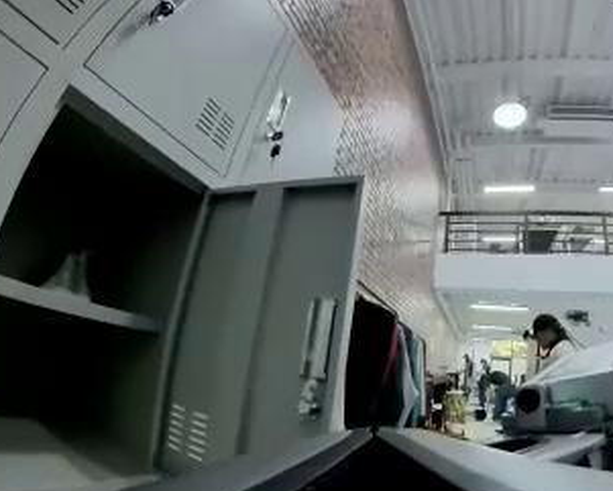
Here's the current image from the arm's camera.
How far off is point (275, 219) from whoever took this picture in cm? Format: JSON Answer: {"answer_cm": 40.4}
Estimate the camera's range to point (332, 53). I need it in cm. Format: JSON Answer: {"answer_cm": 183.5}
Say the depth of point (581, 113). I need it in cm. Format: JSON Answer: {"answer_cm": 372.2}
Check whether the distance from the camera to point (172, 489) is below 4 centimeters. Format: JSON Answer: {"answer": false}
I need to know which is nearer the camera, point (359, 139) or point (306, 402). Format: JSON Answer: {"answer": "point (306, 402)"}
what depth is point (102, 463) at
I need it in cm. Format: JSON Answer: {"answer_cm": 33.1}
Point (581, 113) to point (332, 53), how far in cm? Format: JSON Answer: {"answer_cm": 478.3}
